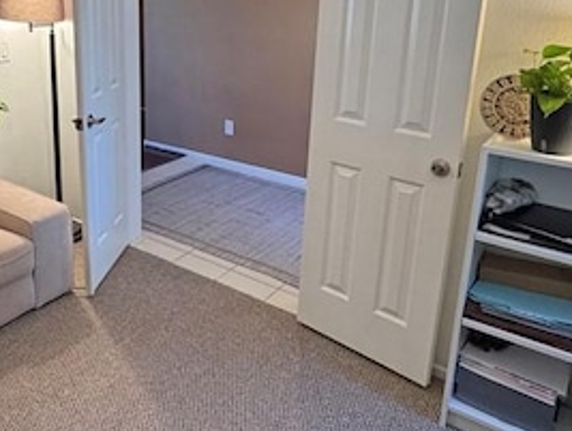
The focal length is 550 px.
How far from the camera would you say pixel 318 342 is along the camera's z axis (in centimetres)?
260

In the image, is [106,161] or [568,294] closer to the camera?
[568,294]

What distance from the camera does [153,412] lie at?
2.08m

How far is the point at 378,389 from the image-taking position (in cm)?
239

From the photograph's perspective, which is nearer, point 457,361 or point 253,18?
point 457,361

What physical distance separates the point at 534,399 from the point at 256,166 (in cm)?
286

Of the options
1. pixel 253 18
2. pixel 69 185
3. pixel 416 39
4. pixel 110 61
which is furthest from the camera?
pixel 253 18

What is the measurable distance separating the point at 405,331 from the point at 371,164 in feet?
2.19

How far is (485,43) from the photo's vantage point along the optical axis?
6.56 ft

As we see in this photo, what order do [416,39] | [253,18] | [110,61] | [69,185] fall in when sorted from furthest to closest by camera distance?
[253,18]
[69,185]
[110,61]
[416,39]

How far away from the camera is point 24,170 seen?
3145 mm

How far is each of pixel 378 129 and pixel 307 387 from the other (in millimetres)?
1041

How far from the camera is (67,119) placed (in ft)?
10.2

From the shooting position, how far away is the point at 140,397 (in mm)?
2136

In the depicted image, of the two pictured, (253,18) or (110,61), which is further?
(253,18)

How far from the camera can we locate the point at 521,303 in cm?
199

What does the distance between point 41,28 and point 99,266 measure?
1.49 meters

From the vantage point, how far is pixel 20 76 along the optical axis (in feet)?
9.63

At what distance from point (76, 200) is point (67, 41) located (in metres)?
0.99

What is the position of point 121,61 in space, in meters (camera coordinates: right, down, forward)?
(-0.90, -0.83, 2.74)

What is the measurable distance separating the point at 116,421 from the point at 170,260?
3.93 ft

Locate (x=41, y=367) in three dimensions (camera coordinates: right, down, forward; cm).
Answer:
(-101, 62, 218)

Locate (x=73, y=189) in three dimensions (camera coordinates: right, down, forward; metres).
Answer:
(-1.34, -0.16, 3.24)
